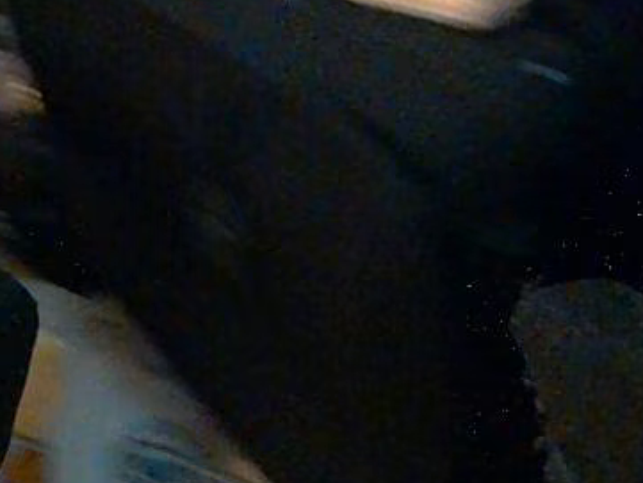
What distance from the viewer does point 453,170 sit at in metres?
0.409

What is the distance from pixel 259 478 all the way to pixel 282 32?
57.0cm

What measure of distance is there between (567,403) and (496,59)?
15.05 inches

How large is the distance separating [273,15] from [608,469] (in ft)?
1.490

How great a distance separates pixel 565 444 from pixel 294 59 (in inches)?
15.22

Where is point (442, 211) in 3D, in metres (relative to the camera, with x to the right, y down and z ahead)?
(0.065, -0.016, 0.415)

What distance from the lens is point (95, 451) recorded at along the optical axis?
2.961ft

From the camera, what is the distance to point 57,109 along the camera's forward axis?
2.655 feet

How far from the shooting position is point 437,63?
441mm

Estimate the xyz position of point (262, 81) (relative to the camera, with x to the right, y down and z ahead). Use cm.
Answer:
(-3.7, -9.9, 45.0)

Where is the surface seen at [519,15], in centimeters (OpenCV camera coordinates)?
(12.1, -14.0, 47.2)

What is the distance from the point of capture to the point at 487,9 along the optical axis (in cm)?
46.3

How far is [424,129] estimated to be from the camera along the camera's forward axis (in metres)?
0.409

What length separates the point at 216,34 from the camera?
1.614 ft

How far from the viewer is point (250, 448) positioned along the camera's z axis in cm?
81.3

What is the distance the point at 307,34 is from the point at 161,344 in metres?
0.532

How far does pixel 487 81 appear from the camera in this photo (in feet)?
1.426
